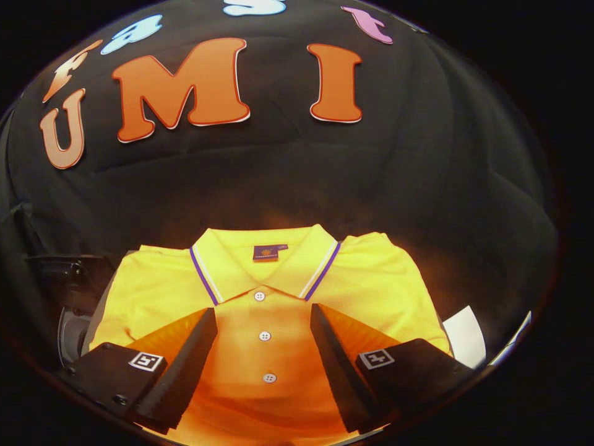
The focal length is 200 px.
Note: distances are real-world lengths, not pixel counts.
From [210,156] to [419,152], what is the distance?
2.332ft

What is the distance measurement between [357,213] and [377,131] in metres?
0.332

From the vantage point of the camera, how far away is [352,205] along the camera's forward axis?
66.9 centimetres

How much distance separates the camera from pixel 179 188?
18.62 inches

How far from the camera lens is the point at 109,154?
33.6 centimetres

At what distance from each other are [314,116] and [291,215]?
0.349 m

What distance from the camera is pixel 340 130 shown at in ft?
1.633

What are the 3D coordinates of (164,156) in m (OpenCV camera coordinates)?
(-0.337, -0.205, 0.408)

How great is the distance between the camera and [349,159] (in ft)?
1.839

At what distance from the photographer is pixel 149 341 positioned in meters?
0.067

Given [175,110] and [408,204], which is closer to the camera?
[175,110]

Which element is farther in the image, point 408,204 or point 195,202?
point 408,204

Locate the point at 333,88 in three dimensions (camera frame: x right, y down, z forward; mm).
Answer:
(119, -417, 414)

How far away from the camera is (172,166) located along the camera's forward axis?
1.416 ft

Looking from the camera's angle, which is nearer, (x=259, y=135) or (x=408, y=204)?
(x=259, y=135)

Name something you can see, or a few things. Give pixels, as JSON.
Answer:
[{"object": "white sheet", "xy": [467, 337]}, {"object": "folded yellow shirt", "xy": [266, 297]}]

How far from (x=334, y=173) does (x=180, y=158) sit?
43.7 cm

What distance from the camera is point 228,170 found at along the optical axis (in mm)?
488
